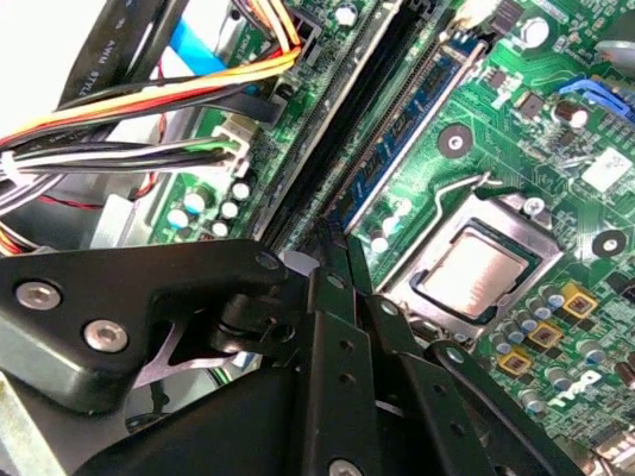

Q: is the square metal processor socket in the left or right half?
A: Right.
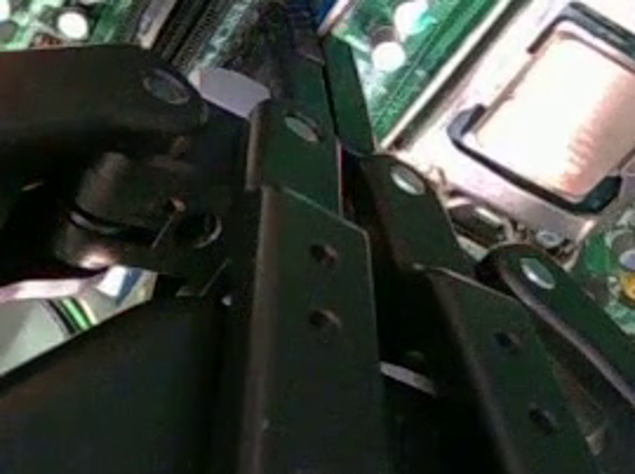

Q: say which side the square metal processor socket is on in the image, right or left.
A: Right.
